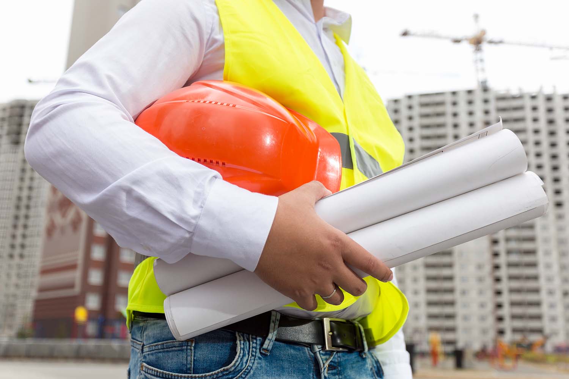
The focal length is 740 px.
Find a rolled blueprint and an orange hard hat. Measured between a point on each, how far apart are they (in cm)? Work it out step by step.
Rolled blueprint: at (371, 237), depth ≈ 97.5 cm
Orange hard hat: at (244, 136), depth ≈ 100.8 cm
Gap in the image plane ≈ 21.6 cm
Depth gap = 100.8 - 97.5 = 3.3 cm
Total distance = √(gap in the image plane² + depth gap²) = √(21.6² + 3.3²) = 21.9 cm
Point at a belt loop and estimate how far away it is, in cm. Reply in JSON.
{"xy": [271, 333], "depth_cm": 103.8}
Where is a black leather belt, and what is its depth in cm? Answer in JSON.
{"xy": [300, 331], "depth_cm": 107.0}
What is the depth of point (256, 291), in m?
0.976
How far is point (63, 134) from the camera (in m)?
0.951
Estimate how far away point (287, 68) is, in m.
1.142
